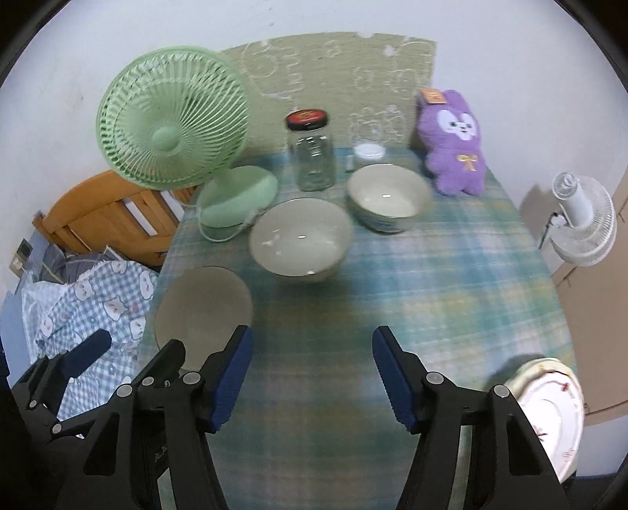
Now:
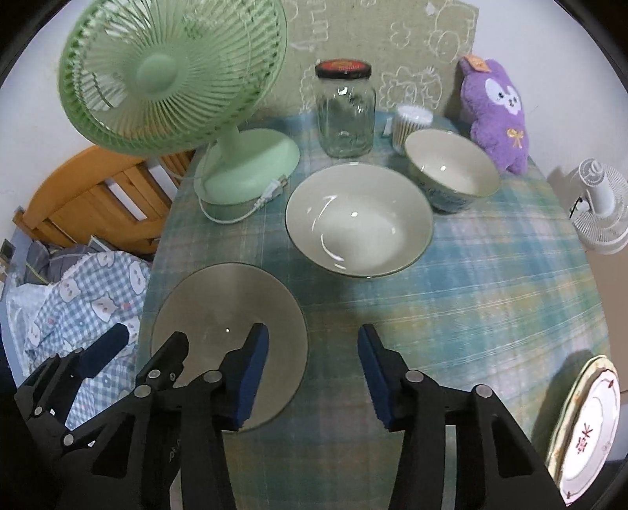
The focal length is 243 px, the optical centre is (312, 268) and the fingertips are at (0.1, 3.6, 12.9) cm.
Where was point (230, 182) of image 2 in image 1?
[222, 210]
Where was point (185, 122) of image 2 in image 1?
[186, 170]
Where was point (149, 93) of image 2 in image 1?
[160, 151]
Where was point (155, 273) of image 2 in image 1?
[161, 278]
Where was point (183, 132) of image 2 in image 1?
[185, 176]
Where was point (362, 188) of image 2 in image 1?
[308, 217]
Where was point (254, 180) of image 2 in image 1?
[240, 209]
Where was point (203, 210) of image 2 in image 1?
[201, 231]
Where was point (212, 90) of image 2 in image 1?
[203, 150]
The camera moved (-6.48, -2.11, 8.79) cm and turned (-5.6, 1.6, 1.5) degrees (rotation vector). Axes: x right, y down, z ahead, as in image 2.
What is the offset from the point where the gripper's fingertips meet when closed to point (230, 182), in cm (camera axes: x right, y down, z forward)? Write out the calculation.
Same point in image 1: (222, 210)
Lens distortion: too large to triangulate
Estimated depth ≈ 30.6 cm
Right of the camera ≈ -11.4 cm
Down from the camera ≈ -11.9 cm
From the fingertips = (right, down, depth) - fingertips = (-11.4, -11.9, 30.6) - (0.1, 3.6, 12.9) = (-11.5, -15.5, 17.7) cm
If I closed now, would that point be between the fingertips? no
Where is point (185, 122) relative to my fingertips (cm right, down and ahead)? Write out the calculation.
Same point in image 1: (186, 170)
Lens distortion: too large to triangulate
Estimated depth ≈ 16.4 cm
Right of the camera ≈ -11.3 cm
Down from the camera ≈ -12.9 cm
From the fingertips = (right, down, depth) - fingertips = (-11.3, -12.9, 16.4) - (0.1, 3.6, 12.9) = (-11.4, -16.5, 3.5) cm
If I closed now, would that point be between the fingertips? no
